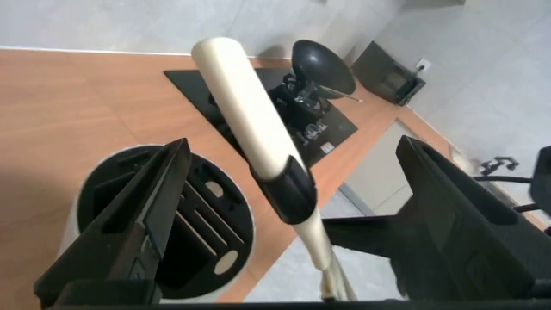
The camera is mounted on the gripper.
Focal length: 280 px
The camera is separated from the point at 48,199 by thirty-seven centimetres.
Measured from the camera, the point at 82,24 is fifty-eight centimetres away.
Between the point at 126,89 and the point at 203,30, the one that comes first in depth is the point at 126,89.
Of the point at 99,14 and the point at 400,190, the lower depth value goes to the point at 99,14.
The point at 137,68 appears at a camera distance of seventy centimetres.
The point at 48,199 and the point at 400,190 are one hundred ninety centimetres apart.
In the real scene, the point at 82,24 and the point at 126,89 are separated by fifteen centimetres, point to point.
